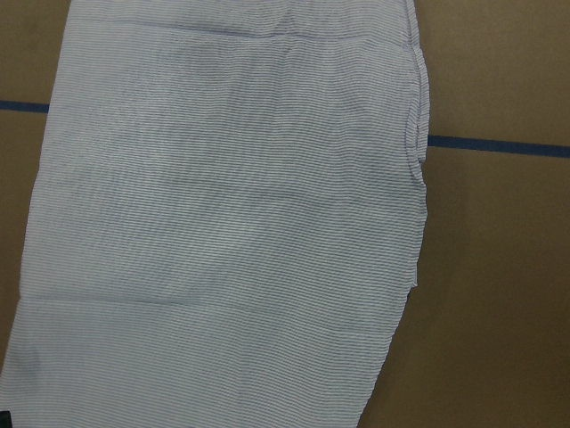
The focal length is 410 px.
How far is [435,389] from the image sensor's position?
1.101ft

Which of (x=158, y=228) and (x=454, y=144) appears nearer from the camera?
(x=454, y=144)

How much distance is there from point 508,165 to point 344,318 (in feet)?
0.622

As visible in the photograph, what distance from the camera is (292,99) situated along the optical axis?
379 millimetres

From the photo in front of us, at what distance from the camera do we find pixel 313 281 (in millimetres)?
354

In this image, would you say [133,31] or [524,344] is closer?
[524,344]

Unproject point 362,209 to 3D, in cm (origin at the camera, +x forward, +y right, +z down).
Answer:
(35.7, 6.6, -0.3)

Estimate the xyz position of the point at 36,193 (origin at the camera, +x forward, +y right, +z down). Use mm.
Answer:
(408, -247, -19)

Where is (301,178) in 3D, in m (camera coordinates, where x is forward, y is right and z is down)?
(0.365, 0.014, -0.030)

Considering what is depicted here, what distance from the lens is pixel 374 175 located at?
35.9 centimetres

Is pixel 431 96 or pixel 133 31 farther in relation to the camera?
pixel 133 31

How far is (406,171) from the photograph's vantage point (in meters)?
0.348

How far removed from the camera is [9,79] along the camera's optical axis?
1.412 feet

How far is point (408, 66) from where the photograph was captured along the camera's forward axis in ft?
1.193

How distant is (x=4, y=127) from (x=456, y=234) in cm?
45.5

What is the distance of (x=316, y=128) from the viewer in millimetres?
370

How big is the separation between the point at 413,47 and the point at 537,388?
0.301 metres

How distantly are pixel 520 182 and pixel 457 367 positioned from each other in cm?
16.2

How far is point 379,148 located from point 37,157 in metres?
0.337

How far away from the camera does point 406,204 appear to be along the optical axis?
35.1 cm

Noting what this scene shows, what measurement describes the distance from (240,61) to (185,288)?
0.218m
